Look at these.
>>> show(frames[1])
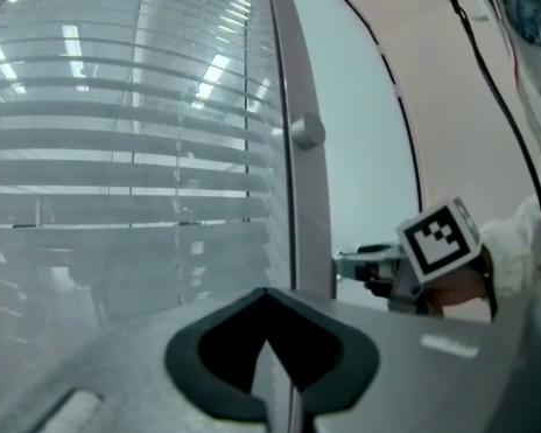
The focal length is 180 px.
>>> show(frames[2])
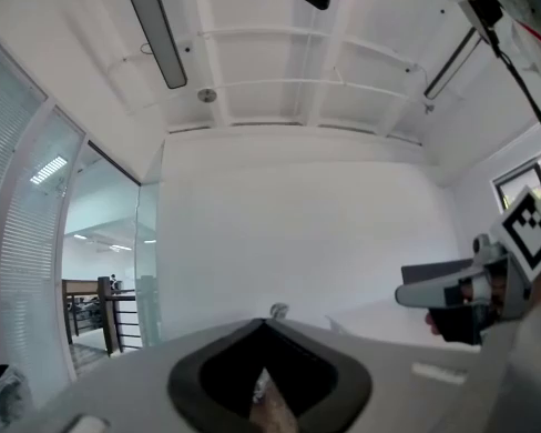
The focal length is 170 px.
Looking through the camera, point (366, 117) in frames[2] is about 99 inches away.
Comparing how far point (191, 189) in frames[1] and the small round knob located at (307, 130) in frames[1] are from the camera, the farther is the small round knob located at (307, 130) in frames[1].
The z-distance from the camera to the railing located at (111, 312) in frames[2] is 56 inches.
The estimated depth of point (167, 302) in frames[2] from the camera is 56 inches.
